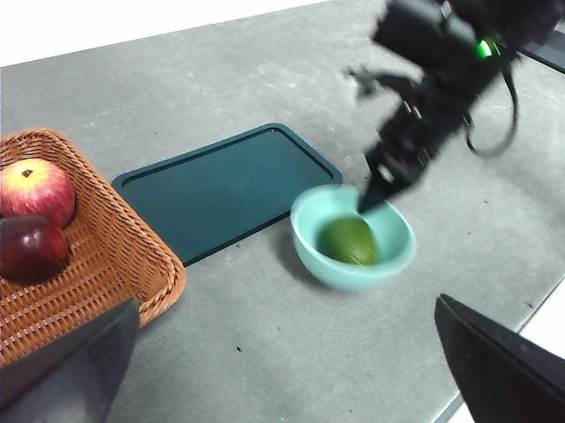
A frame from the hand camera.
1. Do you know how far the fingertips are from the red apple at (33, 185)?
36.7 cm
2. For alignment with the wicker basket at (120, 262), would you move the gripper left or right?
Left
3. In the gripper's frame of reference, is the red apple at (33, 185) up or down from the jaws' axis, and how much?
Down: 4.1 cm
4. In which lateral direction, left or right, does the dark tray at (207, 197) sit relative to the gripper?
Left
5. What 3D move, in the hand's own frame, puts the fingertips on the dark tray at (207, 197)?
Left: 10.3 cm, then down: 8.6 cm, then forward: 36.5 cm
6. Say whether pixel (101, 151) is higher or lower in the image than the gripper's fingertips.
Higher
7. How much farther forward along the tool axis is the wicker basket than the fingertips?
25.5 cm
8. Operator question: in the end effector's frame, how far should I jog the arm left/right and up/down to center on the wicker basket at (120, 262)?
Left: 17.0 cm, then down: 11.8 cm
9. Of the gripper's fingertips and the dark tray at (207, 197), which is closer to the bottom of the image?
The gripper's fingertips
